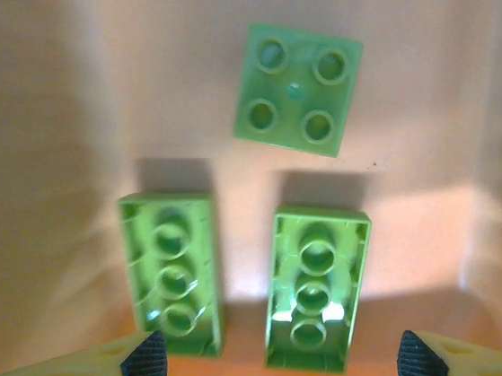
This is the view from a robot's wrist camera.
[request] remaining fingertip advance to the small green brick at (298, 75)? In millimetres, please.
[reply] 36mm
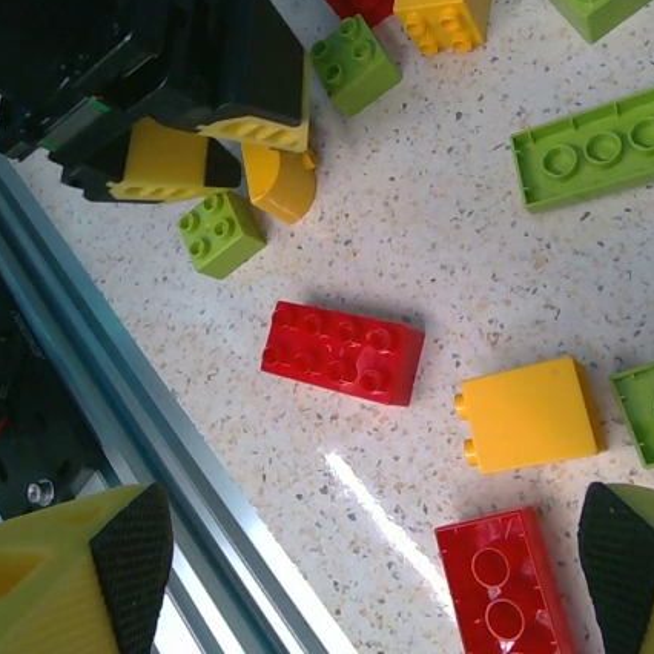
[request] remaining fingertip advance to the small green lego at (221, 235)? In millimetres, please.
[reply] 198mm
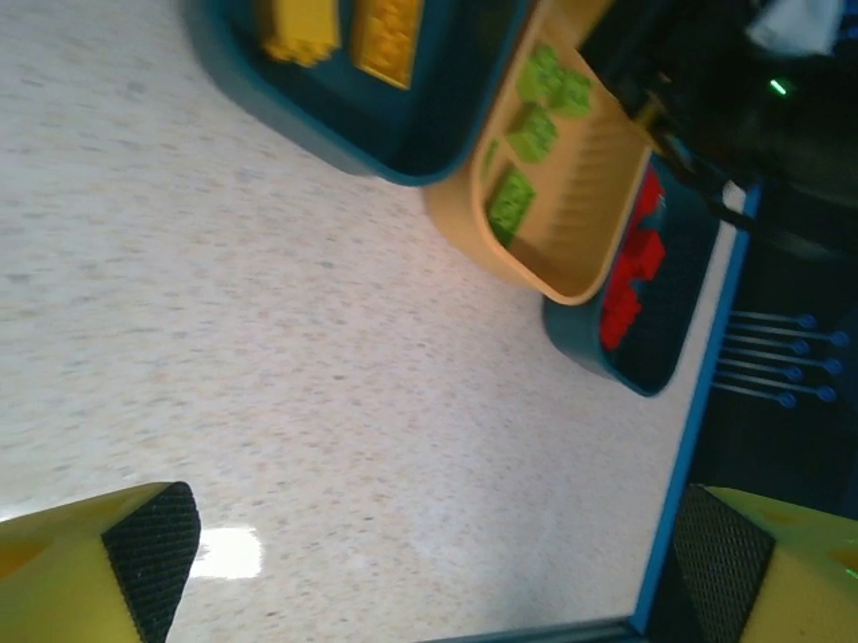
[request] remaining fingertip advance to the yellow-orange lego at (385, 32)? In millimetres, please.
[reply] 283mm
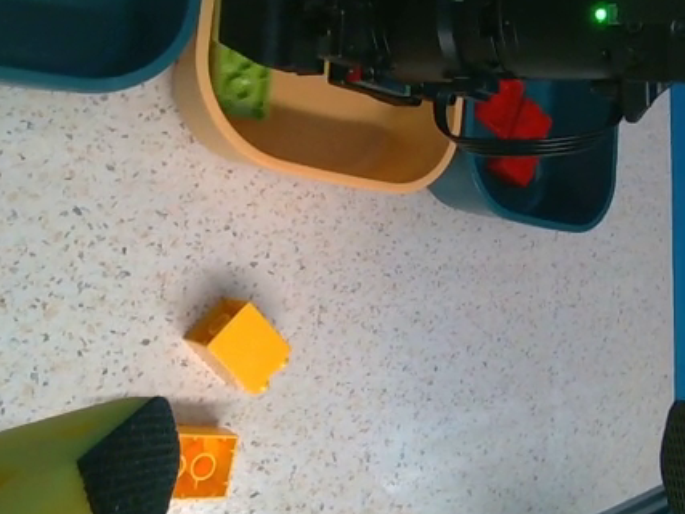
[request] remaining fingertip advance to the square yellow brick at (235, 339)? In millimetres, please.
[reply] 182mm
